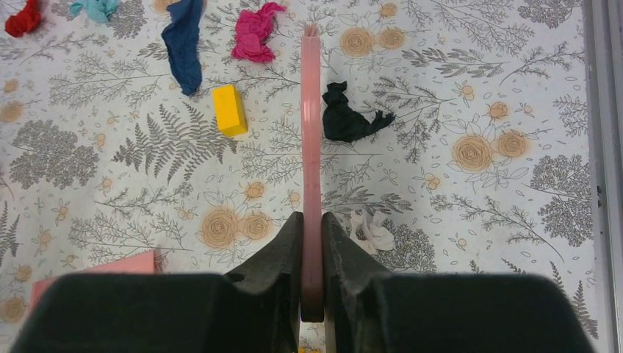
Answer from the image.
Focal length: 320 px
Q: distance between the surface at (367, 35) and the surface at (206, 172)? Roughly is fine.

~25 centimetres

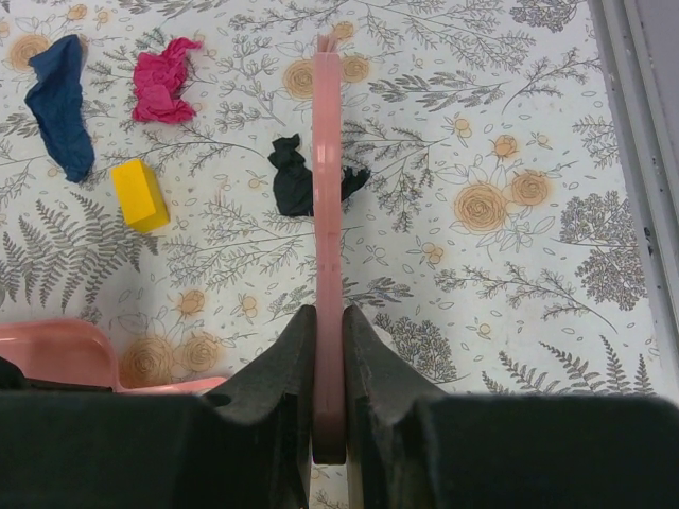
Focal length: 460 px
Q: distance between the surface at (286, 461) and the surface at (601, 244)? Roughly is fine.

~34 centimetres

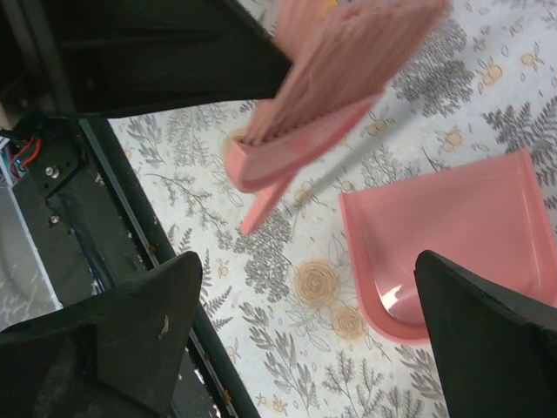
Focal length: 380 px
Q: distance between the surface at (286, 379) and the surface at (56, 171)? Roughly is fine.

~35 centimetres

